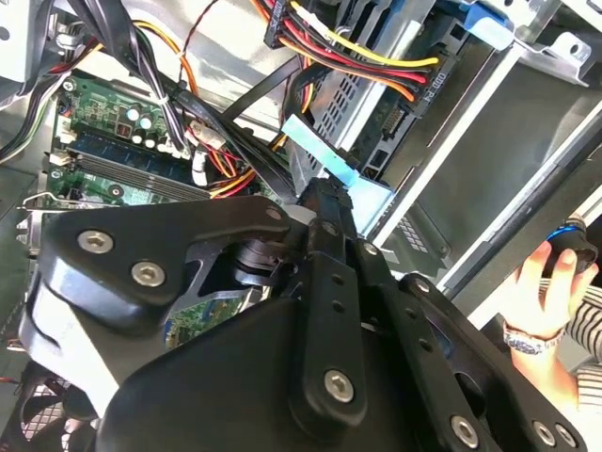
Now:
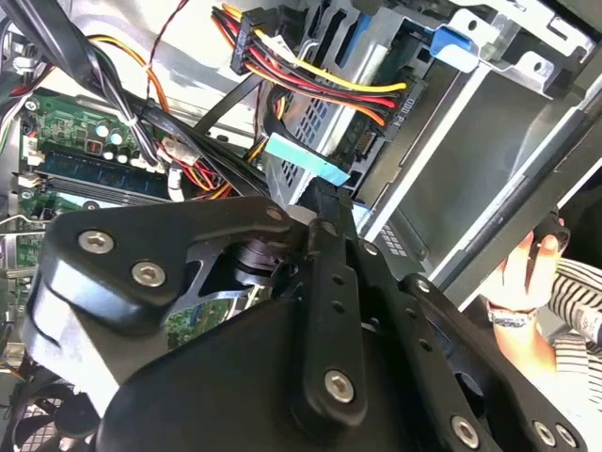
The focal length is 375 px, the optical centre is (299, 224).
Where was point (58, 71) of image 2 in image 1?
[96, 52]
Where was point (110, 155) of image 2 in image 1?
[138, 139]
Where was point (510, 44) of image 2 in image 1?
[546, 26]
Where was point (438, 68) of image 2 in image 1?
[471, 47]
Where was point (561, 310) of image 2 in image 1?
[584, 338]
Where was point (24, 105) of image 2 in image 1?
[62, 85]
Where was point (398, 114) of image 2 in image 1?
[428, 89]
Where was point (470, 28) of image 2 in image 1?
[506, 4]
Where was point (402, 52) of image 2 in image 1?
[435, 30]
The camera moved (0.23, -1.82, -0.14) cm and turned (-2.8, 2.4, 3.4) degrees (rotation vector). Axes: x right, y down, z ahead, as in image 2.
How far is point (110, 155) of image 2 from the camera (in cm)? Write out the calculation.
In image 1: (138, 139)
Lens distortion: small
Corrected for the turn = (138, 139) rotated by (2.8, -2.4, -3.4) degrees = (111, 128)
Disparity in y = 128 - 155 = -27 px
Pixels from centre = 128 - 224 = -96 px
Depth = (focal length · move down - pixels from centre · move ahead) / disparity = (375 · (-1.82) - (-96) · (-0.14)) / (-27) = (-682.5 - 13.44) / (-27) = -695.94 / (-27) = 25.8 cm
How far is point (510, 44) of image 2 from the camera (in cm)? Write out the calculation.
In image 1: (546, 26)
Lens distortion: small
Corrected for the turn = (546, 26) rotated by (2.8, -2.4, -3.4) degrees = (518, -7)
Disparity in y = -7 - 44 = -51 px
Pixels from centre = -7 - 224 = -231 px
Depth = (focal length · move down - pixels from centre · move ahead) / disparity = (375 · (-1.82) - (-231) · (-0.14)) / (-51) = (-682.5 - 32.34) / (-51) = -714.84 / (-51) = 14.0 cm
